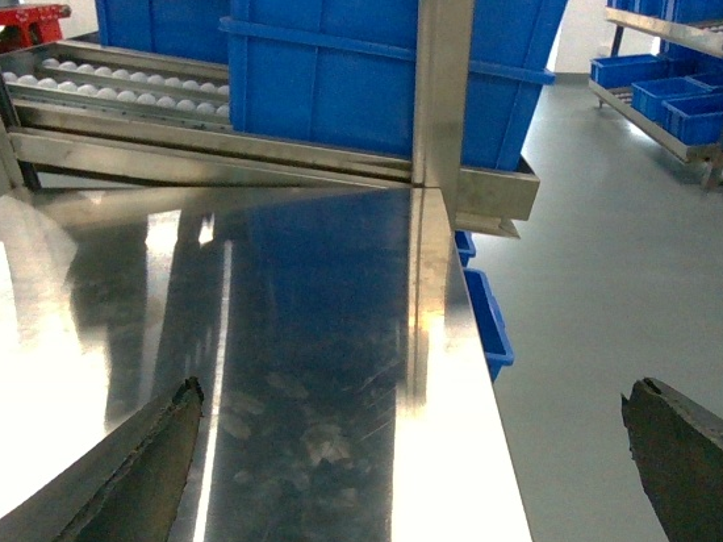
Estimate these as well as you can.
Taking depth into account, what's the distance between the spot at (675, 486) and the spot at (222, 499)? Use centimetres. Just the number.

28.3

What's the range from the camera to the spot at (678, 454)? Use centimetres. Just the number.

8.2

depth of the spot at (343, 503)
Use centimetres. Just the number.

30.9

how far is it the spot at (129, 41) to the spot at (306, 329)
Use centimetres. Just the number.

103.0

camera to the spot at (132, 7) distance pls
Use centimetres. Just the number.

114.3

